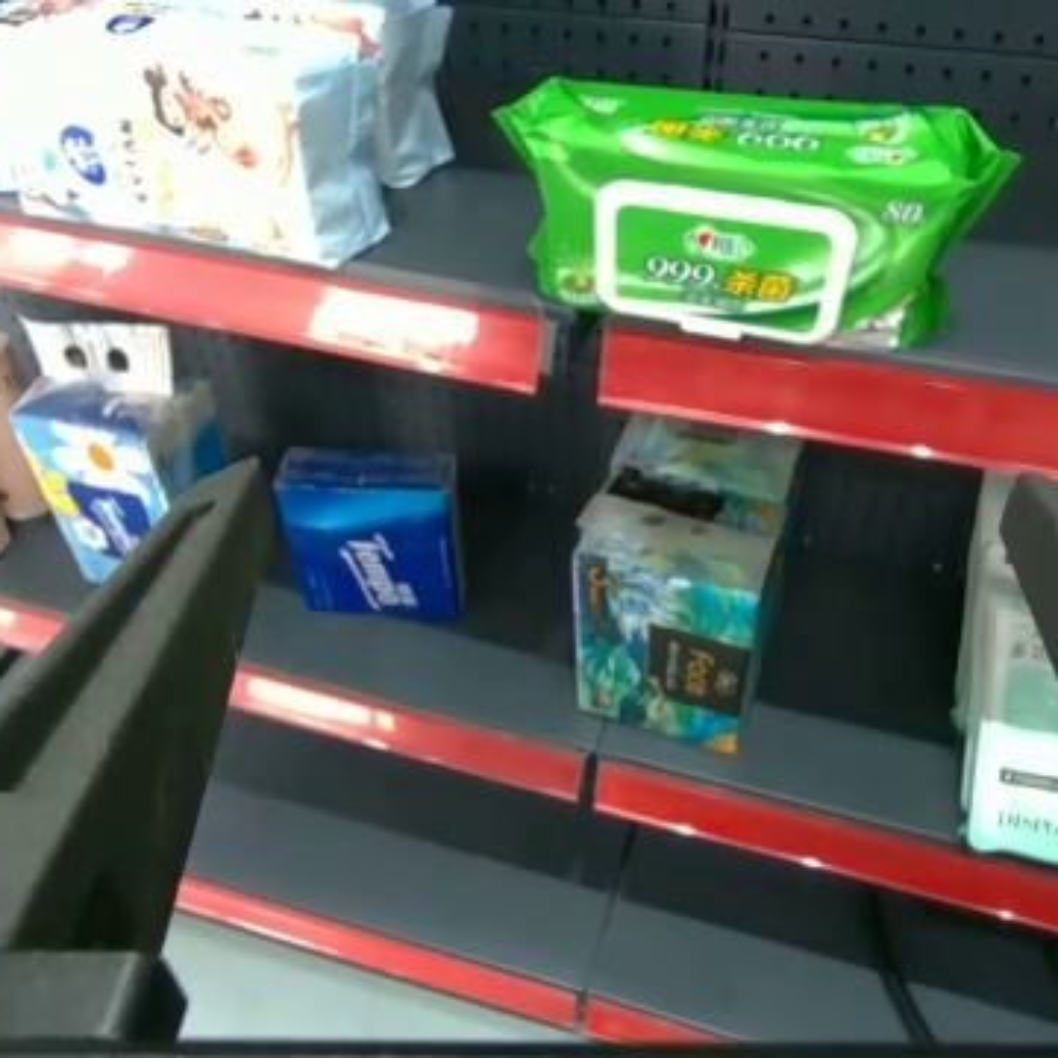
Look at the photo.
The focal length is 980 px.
Estimate depth: the green wipes pack.
A) 0.599 m
B) 1.236 m
C) 0.417 m
D) 0.861 m
C
The green wipes pack — how wide is it in reality?
A) 0.105 m
B) 0.050 m
A
What's the span of the green wipes pack along its longest direction?
A) 0.183 m
B) 0.094 m
C) 0.358 m
A
